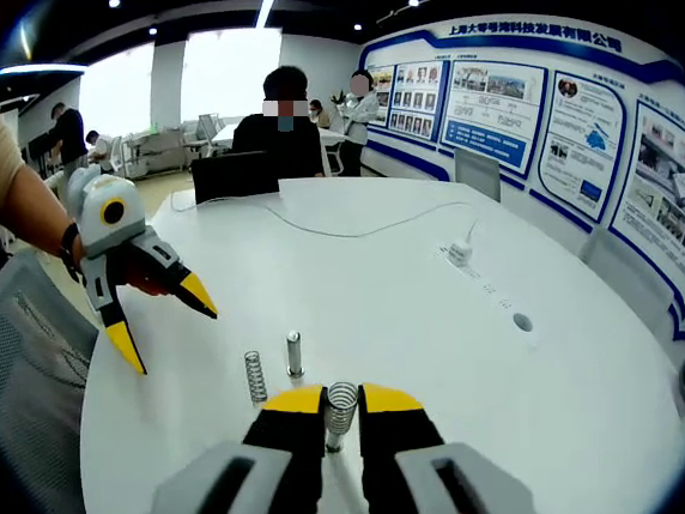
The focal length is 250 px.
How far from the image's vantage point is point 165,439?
0.448 ft

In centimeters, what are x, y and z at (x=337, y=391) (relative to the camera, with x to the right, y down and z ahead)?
(-0.3, 6.8, 11.5)

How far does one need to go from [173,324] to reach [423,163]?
125.94 inches

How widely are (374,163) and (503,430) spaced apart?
430.7 cm

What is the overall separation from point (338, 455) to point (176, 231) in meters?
0.482

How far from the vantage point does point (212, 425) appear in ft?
0.534

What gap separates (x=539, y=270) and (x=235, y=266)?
2.074 ft

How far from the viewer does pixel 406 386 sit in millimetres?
223

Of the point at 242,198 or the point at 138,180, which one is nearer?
the point at 242,198

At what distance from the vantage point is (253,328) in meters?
0.267

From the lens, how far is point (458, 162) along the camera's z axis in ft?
4.237

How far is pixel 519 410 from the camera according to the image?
0.622 ft

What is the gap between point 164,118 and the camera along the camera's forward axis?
10.259 ft

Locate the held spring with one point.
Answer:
(339, 407)

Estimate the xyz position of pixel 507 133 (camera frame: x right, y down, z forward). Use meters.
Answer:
(1.466, -1.123, 1.714)

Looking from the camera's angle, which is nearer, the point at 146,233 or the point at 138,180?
the point at 146,233

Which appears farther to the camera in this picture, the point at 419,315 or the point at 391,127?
the point at 391,127

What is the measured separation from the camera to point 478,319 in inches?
12.35
